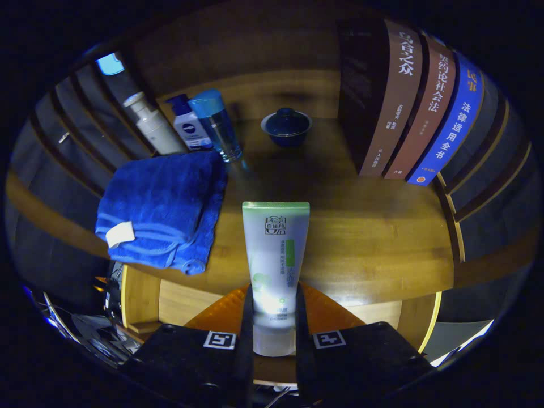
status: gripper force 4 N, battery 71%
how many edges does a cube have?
12 edges
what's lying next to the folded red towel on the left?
the folded cloth is blue, not red; bottles are beside it
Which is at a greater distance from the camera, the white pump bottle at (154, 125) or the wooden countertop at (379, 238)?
For the white pump bottle at (154, 125) versus the wooden countertop at (379, 238), the deeper object is the white pump bottle.
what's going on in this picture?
a gripper is at a wooden surface with a white and green tube in front of it, and there's a folded blue cloth, some bottles, a dark blue lidded cup and a few upright books around it.
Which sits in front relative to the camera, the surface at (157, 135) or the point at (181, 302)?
In the comparison between the surface at (157, 135) and the point at (181, 302), the closer to the camera is the surface at (157, 135).
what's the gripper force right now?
4 N
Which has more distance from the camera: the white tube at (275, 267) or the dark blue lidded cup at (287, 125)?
Between the dark blue lidded cup at (287, 125) and the white tube at (275, 267), the object deeper in the scene is the dark blue lidded cup.
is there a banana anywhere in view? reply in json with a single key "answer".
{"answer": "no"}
